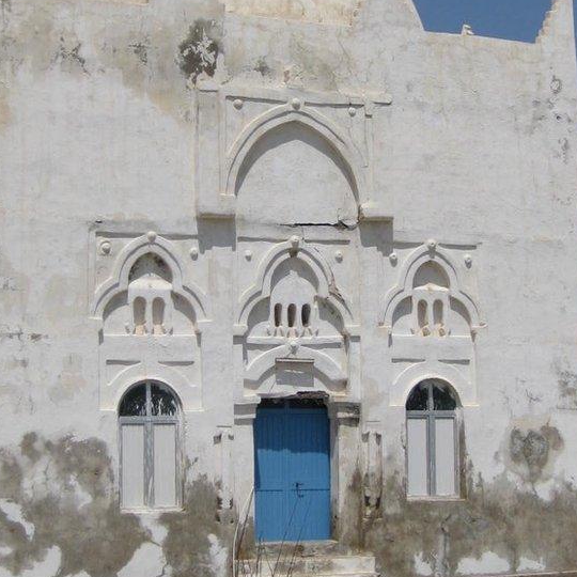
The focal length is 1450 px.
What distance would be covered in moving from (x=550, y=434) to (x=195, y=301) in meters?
4.69

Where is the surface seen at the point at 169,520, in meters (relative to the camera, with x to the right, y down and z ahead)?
(-1.27, 2.47, 15.53)

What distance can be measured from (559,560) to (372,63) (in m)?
6.28

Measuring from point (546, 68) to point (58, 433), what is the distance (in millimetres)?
7515

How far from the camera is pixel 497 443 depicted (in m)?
17.1

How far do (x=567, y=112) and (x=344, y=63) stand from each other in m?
3.04

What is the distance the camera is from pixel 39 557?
14974 mm

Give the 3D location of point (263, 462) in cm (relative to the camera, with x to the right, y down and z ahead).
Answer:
(-28, 196, 1646)

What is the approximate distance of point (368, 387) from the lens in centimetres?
1653

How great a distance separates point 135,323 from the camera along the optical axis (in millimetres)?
15762

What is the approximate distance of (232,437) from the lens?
1594 centimetres

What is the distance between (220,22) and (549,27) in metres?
4.41

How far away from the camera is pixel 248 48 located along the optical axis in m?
16.4

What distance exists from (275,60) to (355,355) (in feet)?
11.5

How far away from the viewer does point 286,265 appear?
16.5 metres

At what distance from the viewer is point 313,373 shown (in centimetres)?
1650

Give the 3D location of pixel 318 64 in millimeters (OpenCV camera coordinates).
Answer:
(353, -2593, 16750)

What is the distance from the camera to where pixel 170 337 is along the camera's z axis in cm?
1585
